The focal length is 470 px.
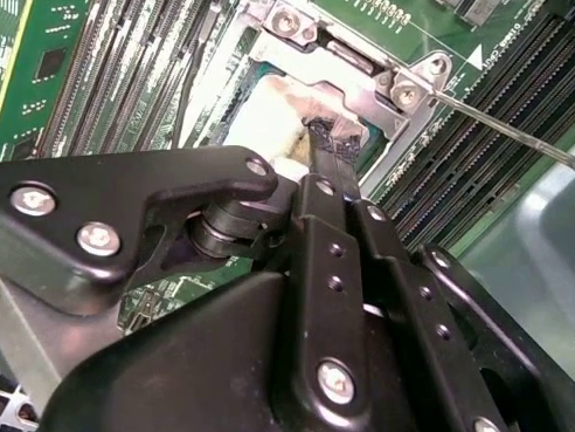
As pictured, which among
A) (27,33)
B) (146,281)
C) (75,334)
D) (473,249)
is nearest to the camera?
(75,334)

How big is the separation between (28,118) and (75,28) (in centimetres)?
3.2

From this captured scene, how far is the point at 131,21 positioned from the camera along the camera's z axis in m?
0.141

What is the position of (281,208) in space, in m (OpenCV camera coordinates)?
(-0.002, -0.002, 0.113)

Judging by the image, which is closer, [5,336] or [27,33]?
[5,336]

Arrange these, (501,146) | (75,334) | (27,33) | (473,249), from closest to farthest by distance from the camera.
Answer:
(75,334) < (27,33) < (501,146) < (473,249)

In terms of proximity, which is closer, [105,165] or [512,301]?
[105,165]

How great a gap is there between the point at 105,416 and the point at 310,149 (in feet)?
0.353

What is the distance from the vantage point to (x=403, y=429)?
0.236 ft

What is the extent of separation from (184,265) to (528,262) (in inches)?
5.08

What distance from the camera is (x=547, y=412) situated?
85 millimetres

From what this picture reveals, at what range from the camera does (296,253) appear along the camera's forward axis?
0.092 meters

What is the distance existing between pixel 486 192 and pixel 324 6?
0.094 m

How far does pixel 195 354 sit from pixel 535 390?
67 mm

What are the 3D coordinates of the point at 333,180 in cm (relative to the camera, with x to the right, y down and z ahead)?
(1.3, -1.0, 13.2)

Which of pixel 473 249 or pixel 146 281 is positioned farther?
pixel 473 249

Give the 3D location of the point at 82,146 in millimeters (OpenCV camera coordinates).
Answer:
(-75, -25, 166)

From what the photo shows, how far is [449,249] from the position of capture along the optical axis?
0.641ft

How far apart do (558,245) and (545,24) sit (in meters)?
0.075

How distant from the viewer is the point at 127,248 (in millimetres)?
72

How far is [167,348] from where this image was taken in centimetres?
6.4

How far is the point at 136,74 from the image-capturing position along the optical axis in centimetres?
15.1

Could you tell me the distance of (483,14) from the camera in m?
0.136
